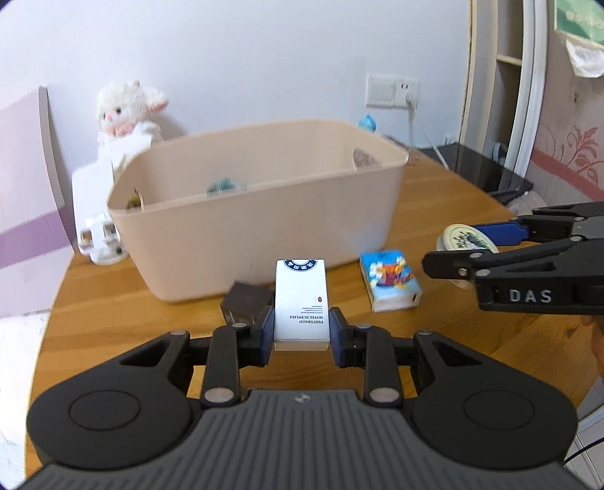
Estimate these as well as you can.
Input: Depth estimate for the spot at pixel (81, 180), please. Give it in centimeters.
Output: Approx. 28.1 cm.
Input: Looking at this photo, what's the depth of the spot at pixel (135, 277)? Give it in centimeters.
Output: Approx. 30.0 cm.
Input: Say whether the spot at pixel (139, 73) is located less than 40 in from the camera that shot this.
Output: Yes.
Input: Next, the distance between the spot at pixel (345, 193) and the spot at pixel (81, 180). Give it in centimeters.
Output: Approx. 33.5 cm.
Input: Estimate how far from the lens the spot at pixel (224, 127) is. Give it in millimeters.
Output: Approx. 596 mm.
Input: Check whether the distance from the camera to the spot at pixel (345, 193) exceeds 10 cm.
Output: Yes.
